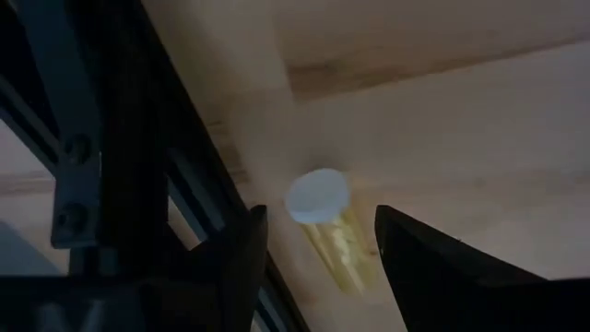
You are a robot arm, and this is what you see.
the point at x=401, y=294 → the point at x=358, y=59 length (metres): 0.08
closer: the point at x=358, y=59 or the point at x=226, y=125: point at x=358, y=59
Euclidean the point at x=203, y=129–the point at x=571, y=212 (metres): 0.17
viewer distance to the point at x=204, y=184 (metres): 0.14
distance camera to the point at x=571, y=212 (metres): 0.13
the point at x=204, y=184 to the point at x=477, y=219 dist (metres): 0.13
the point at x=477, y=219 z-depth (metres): 0.14
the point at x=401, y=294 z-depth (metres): 0.09
